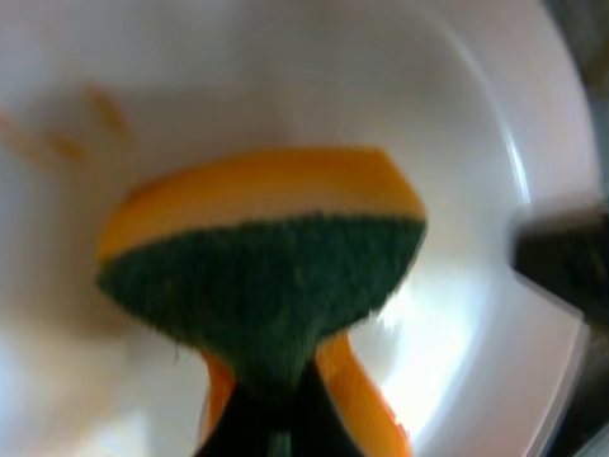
estimated depth of the spot at pixel (20, 373) (inches): 3
estimated 3D distance, the spot at pixel (20, 373) to the spot at pixel (473, 251) (inches): 5
depth excess of the spot at pixel (602, 122) over the spot at pixel (93, 46) (inches): 3
depth to the spot at pixel (416, 117) (inches): 5
sensor-to-spot at pixel (464, 425) distance (inches): 6
